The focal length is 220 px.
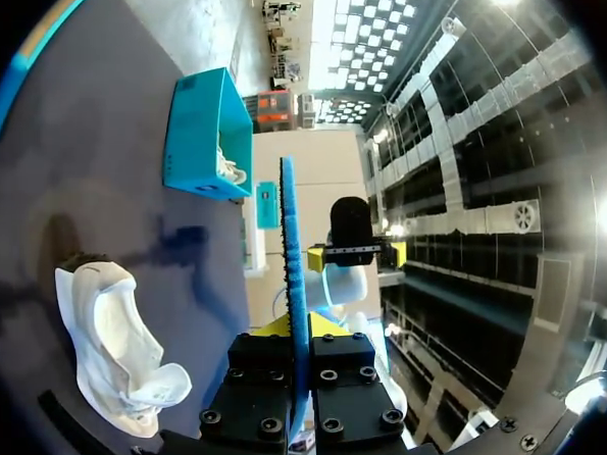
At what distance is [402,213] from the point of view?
6.602 m

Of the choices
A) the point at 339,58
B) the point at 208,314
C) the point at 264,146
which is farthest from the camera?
the point at 339,58

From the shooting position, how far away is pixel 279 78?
6.159m

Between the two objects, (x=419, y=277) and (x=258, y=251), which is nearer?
(x=258, y=251)

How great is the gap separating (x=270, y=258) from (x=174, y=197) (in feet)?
6.121

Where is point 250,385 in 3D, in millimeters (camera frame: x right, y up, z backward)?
(-20, -59, -63)

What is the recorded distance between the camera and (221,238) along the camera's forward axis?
79.6 cm

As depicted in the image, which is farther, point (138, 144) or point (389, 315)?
point (389, 315)

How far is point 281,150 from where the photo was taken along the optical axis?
2.619 metres

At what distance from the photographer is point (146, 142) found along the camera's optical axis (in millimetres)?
329

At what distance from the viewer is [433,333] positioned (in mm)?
4693

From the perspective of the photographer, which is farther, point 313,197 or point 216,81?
point 313,197

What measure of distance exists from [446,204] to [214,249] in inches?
214.05

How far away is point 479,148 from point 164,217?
542.5 centimetres

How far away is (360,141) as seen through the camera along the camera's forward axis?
7873 mm

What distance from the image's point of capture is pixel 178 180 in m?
0.407

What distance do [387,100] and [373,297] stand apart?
303.08 inches

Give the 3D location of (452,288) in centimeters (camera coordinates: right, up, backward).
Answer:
(374.7, -151.2, -433.3)

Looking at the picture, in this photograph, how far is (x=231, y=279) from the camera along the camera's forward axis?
867 millimetres

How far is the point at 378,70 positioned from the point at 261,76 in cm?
411.1

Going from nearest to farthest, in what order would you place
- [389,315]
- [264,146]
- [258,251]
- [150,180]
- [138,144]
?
1. [138,144]
2. [150,180]
3. [258,251]
4. [264,146]
5. [389,315]

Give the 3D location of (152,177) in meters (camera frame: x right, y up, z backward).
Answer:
(-0.316, 0.107, -0.363)

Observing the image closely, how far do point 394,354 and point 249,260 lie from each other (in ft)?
23.201
